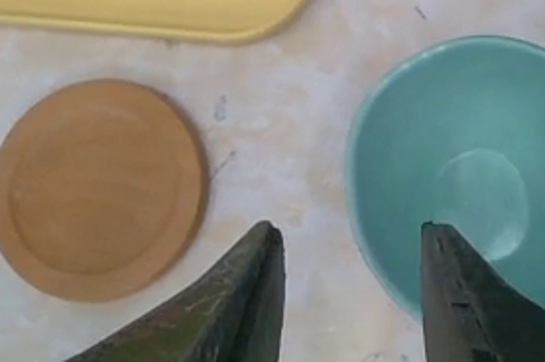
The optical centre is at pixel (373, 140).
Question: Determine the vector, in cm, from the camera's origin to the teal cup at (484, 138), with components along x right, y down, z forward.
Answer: (4.1, -0.1, 28.4)

